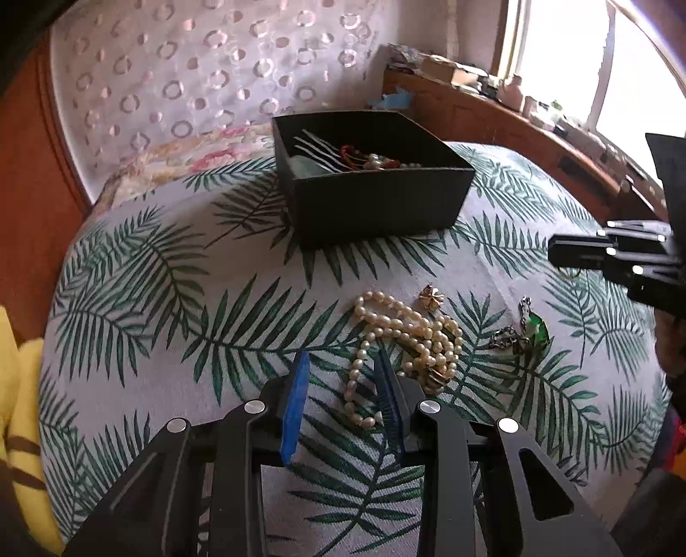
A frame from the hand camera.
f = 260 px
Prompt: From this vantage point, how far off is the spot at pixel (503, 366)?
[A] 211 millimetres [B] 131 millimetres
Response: B

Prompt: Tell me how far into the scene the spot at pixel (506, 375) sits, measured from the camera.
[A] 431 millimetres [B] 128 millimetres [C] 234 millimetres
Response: B

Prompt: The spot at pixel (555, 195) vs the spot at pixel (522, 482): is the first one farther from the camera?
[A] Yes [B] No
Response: A

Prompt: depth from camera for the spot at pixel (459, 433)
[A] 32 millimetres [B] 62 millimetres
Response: B

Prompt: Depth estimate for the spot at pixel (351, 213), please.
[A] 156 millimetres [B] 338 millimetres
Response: A

